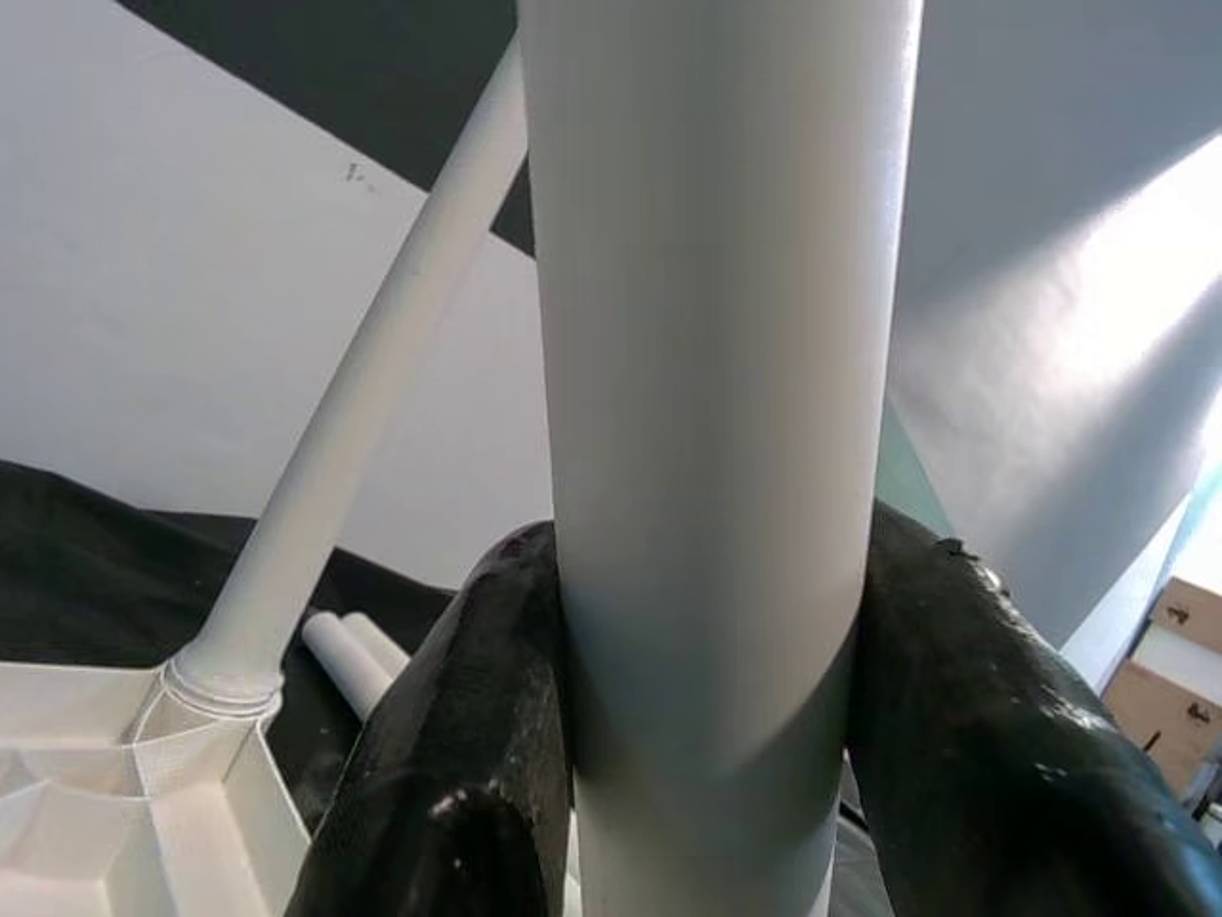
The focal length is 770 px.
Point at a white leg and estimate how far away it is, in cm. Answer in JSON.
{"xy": [718, 142], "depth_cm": 5.9}
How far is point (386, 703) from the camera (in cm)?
6.4
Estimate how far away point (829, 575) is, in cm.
6.9
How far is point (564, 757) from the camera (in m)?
0.078
